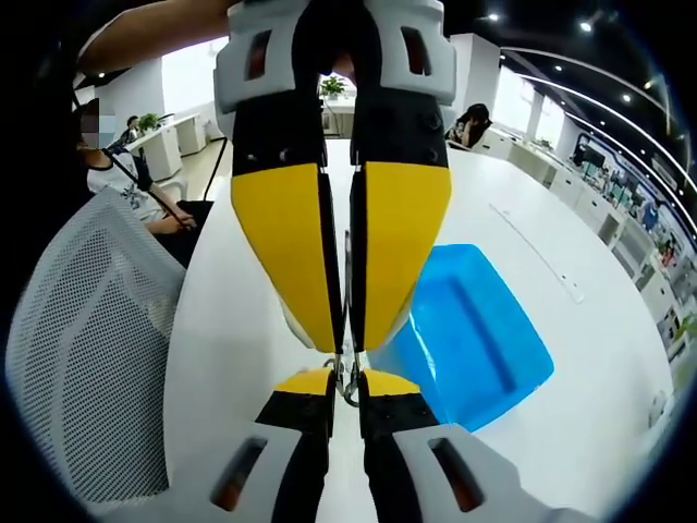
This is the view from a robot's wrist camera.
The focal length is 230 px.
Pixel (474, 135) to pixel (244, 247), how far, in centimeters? Approx. 223.0 centimetres
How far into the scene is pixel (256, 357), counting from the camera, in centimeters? Approx. 18.1 centimetres
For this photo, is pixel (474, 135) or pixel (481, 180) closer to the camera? Pixel (481, 180)
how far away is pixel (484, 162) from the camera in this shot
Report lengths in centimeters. Approx. 72.0 centimetres
